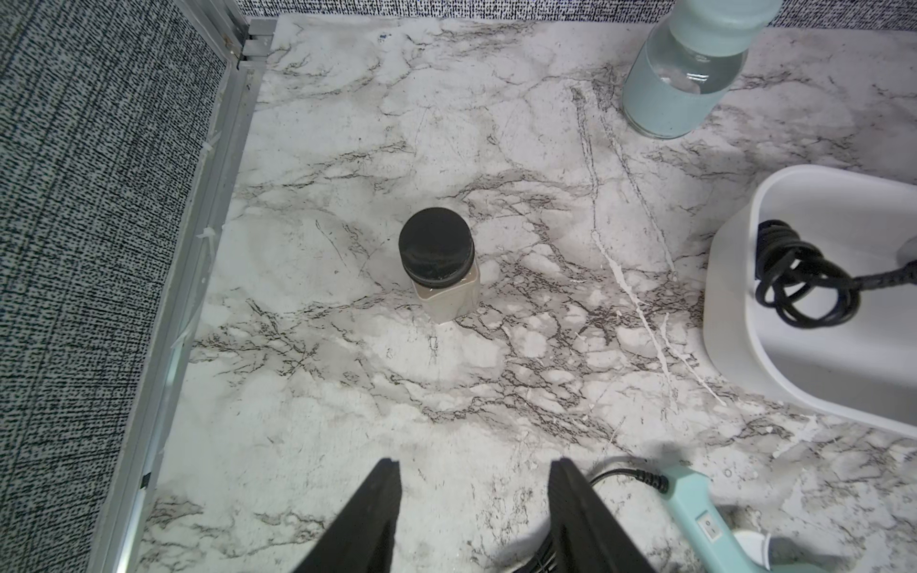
Let me know the depth of the teal glue gun. In mm, please. -> 213
How far sideways must you move the gripper to be aligned with the teal glue gun in mm? -> 174 right
Up or down from the gripper's aim in the wrist cam: how far to the teal glue gun in mm? -> 153 down
